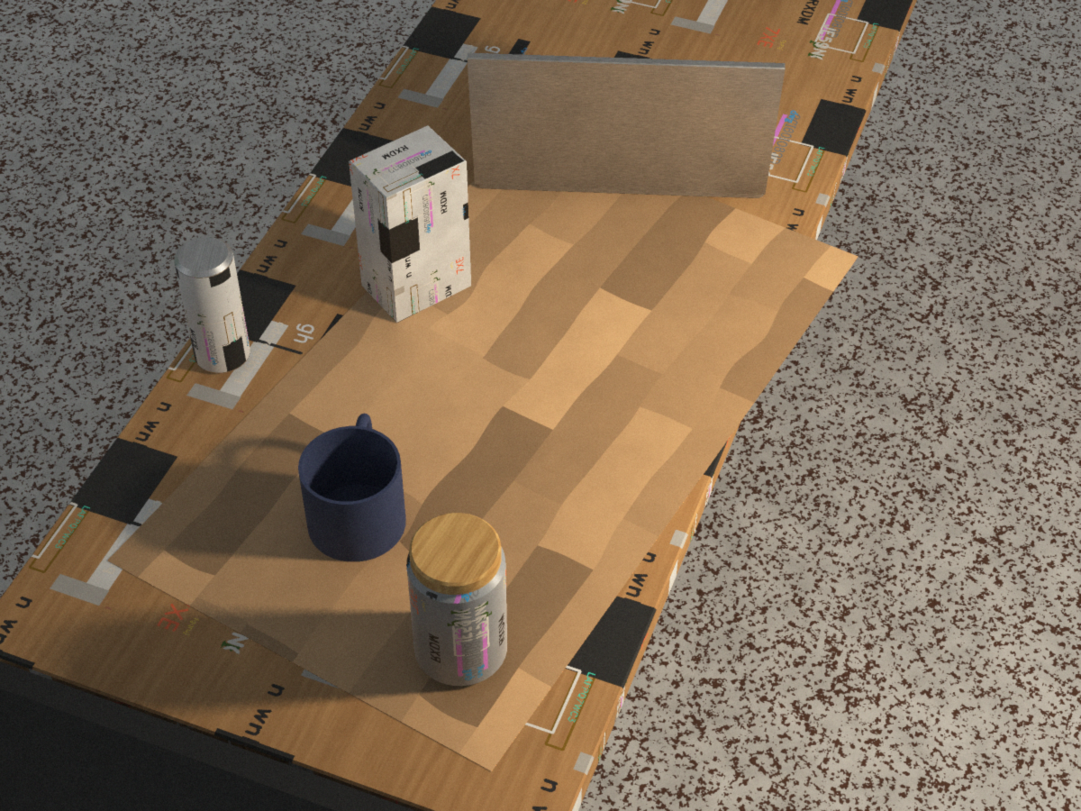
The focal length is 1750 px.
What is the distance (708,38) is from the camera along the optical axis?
2.014m

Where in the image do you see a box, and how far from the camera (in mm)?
(412,223), 1627 mm

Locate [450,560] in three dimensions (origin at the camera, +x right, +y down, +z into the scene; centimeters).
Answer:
(-6.9, 11.8, 133.9)

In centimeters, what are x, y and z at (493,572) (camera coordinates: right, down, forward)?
(-3.6, 12.8, 133.9)

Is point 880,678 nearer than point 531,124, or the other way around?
point 531,124

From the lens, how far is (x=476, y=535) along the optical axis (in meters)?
1.355

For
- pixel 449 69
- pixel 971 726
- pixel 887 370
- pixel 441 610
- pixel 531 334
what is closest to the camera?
pixel 441 610

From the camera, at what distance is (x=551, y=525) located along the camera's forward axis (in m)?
1.540

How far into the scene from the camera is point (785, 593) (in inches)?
95.41

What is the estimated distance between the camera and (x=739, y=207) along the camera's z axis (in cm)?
182.0

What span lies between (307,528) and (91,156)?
170.7cm

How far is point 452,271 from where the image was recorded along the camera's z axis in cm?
170.8

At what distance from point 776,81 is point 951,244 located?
1.300 meters

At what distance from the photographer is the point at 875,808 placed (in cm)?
220.2

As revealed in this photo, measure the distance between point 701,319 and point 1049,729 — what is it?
0.915m

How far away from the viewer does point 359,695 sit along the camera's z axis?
4.671 ft

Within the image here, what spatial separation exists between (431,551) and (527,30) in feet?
2.872

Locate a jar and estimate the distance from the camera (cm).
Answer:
(458,598), 133.6 cm

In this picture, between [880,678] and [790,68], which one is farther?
[880,678]
